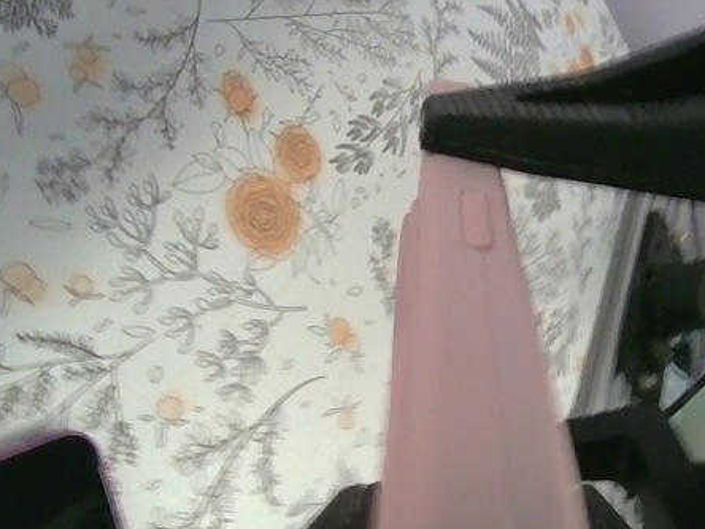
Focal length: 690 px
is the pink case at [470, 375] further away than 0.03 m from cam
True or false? True.
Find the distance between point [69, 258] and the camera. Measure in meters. Roughly 0.257 m.
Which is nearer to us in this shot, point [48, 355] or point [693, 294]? Point [48, 355].
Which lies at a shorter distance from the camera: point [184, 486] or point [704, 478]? Point [704, 478].
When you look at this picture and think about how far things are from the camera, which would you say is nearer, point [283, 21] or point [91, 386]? Point [91, 386].
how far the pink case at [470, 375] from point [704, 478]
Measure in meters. Roughly 0.111 m.
